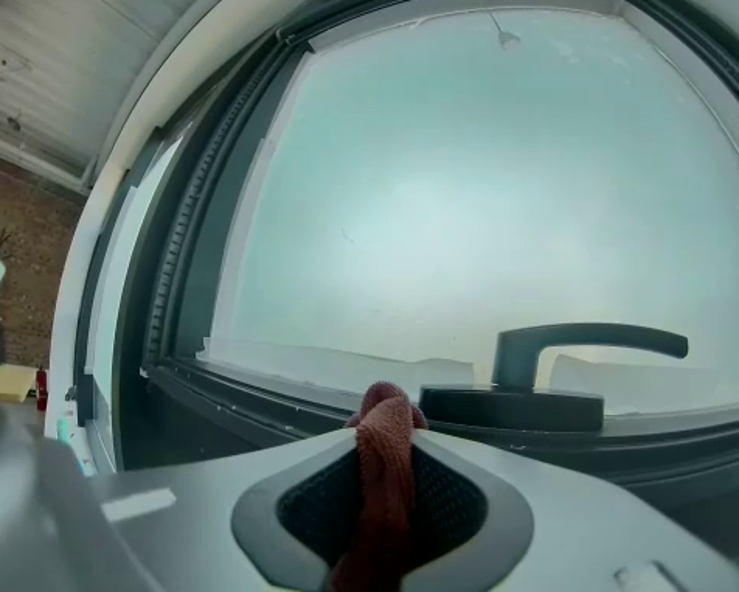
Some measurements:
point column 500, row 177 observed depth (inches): 7.5
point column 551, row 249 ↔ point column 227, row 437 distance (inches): 12.2
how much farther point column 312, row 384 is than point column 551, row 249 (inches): 2.4
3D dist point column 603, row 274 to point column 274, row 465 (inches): 9.3
